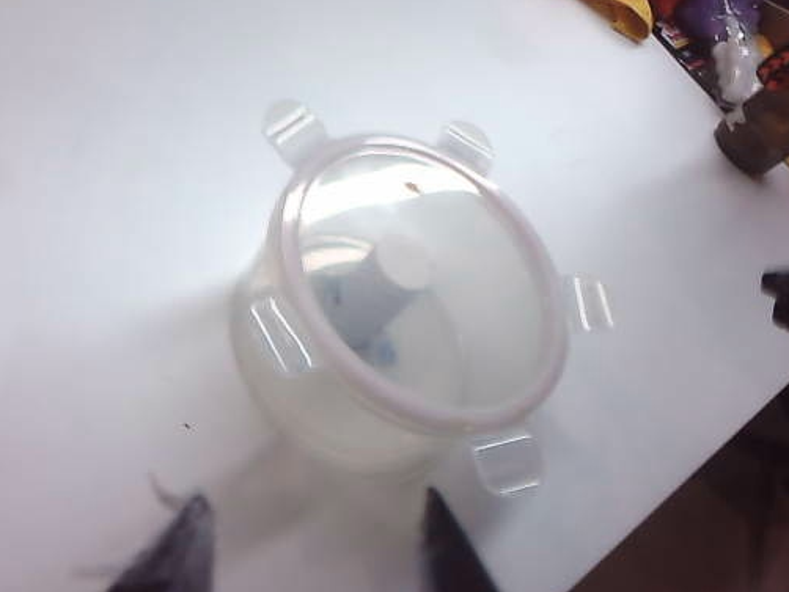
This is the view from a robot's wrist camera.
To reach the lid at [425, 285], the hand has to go right.
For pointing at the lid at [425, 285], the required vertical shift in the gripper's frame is down.
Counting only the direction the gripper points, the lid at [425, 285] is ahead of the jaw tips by 22.6 cm.
